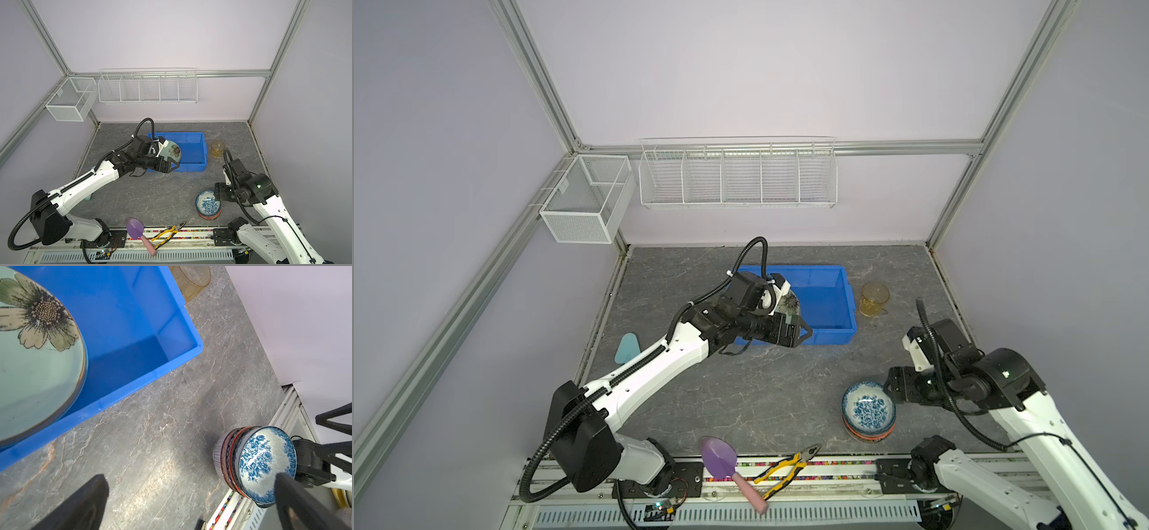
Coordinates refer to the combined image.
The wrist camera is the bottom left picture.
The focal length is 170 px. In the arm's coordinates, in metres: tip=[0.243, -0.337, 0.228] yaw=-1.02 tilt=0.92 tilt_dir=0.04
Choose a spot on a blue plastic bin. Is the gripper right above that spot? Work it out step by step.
Blue plastic bin: pixel (125, 390)
Where the gripper would land: (111, 460)
Error right in the image ≈ -0.012 m (as if seen from straight overhead; perspective puts the point's pixel right of the landing spot)
Error up in the image ≈ 0.079 m
Image right, in the arm's axes = (cos(yaw), sin(yaw)) = (cos(-1.02), sin(-1.02)) = (0.523, -0.852)
Image up, in the arm's axes = (-sin(yaw), cos(yaw)) = (0.852, 0.523)
Move = error right × image right + error up × image up = -0.012 × (0.523, -0.852) + 0.079 × (0.852, 0.523) = (0.061, 0.052) m
Target = tip + move = (0.243, -0.337) + (0.061, 0.052) = (0.304, -0.285) m
Distance to move = √(0.061² + 0.052²) = 0.080 m
Lined up (within 0.02 m)? 0.080 ≥ 0.02, so no
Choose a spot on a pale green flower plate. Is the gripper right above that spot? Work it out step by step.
Pale green flower plate: pixel (8, 357)
Where the gripper would land: (111, 460)
Error right in the image ≈ -0.132 m
Error up in the image ≈ 0.113 m
Image right, in the arm's axes = (cos(yaw), sin(yaw)) = (cos(-1.02), sin(-1.02)) = (0.523, -0.852)
Image up, in the arm's axes = (-sin(yaw), cos(yaw)) = (0.852, 0.523)
Move = error right × image right + error up × image up = -0.132 × (0.523, -0.852) + 0.113 × (0.852, 0.523) = (0.027, 0.172) m
Target = tip + move = (0.243, -0.337) + (0.027, 0.172) = (0.270, -0.165) m
Distance to move = √(0.027² + 0.172²) = 0.174 m
Lined up (within 0.02 m)? 0.174 ≥ 0.02, so no
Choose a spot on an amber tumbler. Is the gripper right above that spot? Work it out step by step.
Amber tumbler: pixel (189, 269)
Where the gripper would land: (111, 460)
Error right in the image ≈ 0.079 m
Error up in the image ≈ 0.310 m
Image right, in the arm's axes = (cos(yaw), sin(yaw)) = (cos(-1.02), sin(-1.02)) = (0.523, -0.852)
Image up, in the arm's axes = (-sin(yaw), cos(yaw)) = (0.852, 0.523)
Move = error right × image right + error up × image up = 0.079 × (0.523, -0.852) + 0.310 × (0.852, 0.523) = (0.305, 0.095) m
Target = tip + move = (0.243, -0.337) + (0.305, 0.095) = (0.548, -0.242) m
Distance to move = √(0.305² + 0.095²) = 0.319 m
Lined up (within 0.02 m)? 0.319 ≥ 0.02, so no
